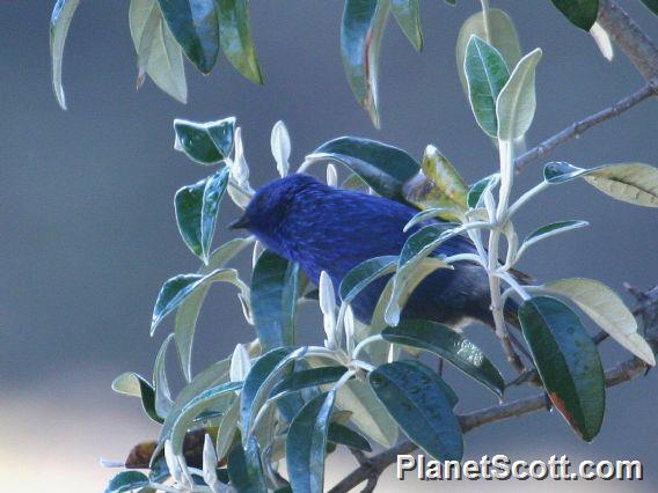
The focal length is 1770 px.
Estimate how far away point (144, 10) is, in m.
0.761
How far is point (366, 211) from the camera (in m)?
0.832
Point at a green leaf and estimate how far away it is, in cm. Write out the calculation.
Pixel: (565, 362)
Edge pixels: (538, 296), (596, 435)
Span in the image = sqrt((596 - 538)**2 + (435 - 296)**2) = 151 px
Real span ~ 5.4 cm
Distance from the camera = focal length * real span / span in the image = 1770 * 5.4 / 151 = 63.3 cm
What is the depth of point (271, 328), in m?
0.725
